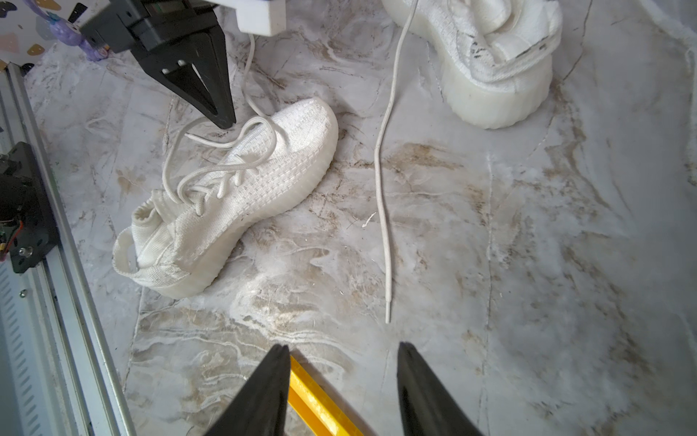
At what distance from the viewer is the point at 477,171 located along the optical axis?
214 millimetres

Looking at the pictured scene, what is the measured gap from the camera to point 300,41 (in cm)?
29.5

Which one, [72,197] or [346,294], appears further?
[72,197]

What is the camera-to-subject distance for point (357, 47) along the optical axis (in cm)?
27.3

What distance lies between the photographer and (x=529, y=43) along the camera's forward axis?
0.17m

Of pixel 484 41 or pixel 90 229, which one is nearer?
pixel 484 41

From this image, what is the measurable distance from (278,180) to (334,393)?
0.583 ft

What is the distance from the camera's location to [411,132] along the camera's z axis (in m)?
0.24

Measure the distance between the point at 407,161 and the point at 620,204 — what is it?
0.16 m

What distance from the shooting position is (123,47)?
7.05 inches

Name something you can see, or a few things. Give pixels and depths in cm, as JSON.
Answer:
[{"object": "yellow wedge", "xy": [313, 392], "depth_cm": 19.8}]

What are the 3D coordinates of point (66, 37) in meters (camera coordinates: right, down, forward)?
(-0.400, -0.240, 0.351)

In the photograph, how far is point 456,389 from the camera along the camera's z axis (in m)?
0.18

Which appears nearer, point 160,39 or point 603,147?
point 160,39

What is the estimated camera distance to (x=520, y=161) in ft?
0.68

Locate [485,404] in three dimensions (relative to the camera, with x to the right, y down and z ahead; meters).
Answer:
(0.105, 0.129, 0.179)

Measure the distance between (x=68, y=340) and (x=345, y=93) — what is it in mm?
422

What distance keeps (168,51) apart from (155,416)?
1.035 feet
